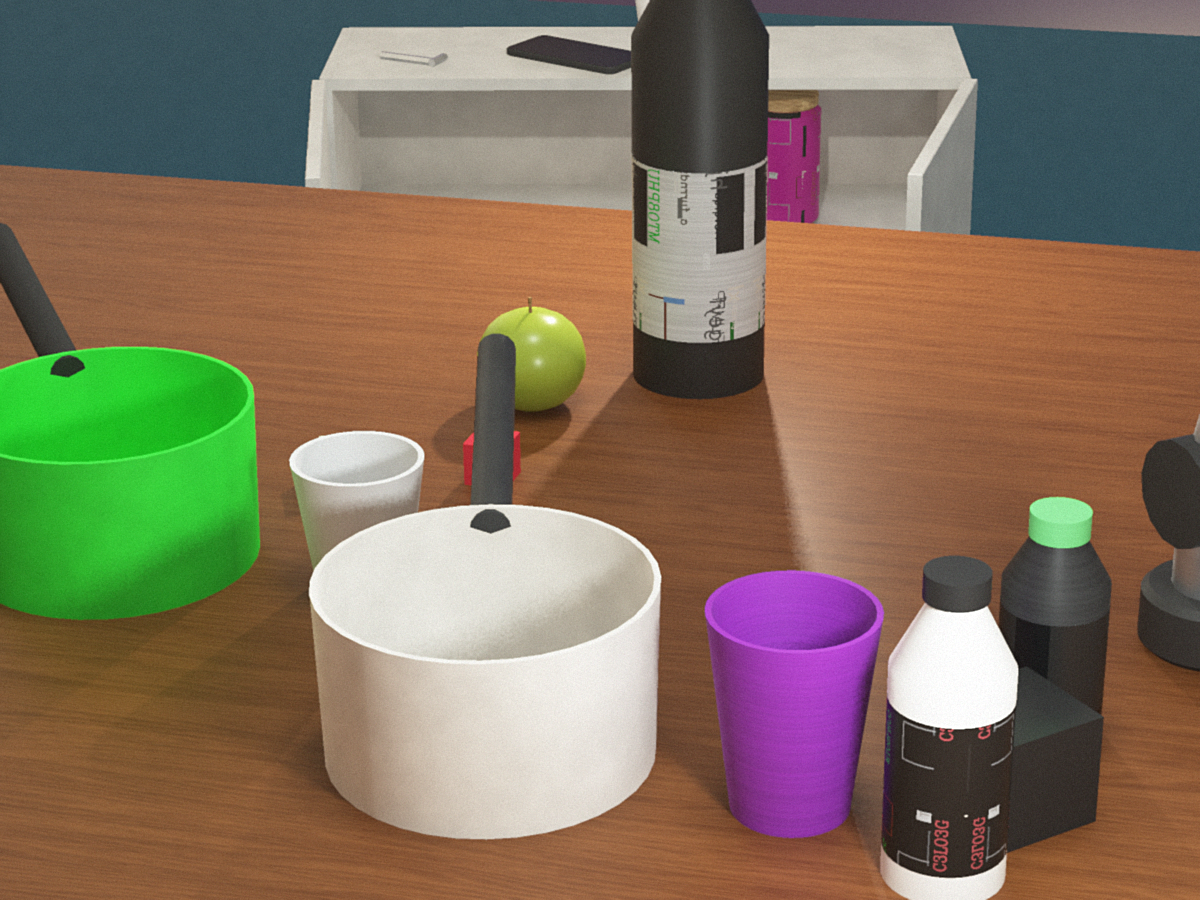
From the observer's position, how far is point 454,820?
1.212 m

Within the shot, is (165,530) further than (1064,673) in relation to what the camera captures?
Yes

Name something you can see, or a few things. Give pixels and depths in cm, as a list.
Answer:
- cup (792, 695): 117.2 cm

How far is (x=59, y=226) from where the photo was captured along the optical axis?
6.663 ft

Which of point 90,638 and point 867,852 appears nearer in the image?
point 867,852

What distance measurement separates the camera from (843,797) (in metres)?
1.215

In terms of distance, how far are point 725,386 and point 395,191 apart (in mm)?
1346

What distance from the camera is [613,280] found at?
1.906m

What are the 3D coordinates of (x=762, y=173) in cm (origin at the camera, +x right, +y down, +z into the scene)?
(10.4, -17.8, 166.2)

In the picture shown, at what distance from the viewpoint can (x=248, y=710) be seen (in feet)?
4.361

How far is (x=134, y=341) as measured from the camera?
1804 mm

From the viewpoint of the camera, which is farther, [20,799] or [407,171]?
[407,171]

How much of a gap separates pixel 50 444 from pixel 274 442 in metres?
0.157

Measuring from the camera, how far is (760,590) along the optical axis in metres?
1.232

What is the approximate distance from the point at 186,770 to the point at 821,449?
1.682ft

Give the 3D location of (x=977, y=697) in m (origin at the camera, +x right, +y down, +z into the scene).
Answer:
(0.163, 0.107, 1.118)

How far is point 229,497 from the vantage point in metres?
1.440

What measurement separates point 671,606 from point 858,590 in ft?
0.751
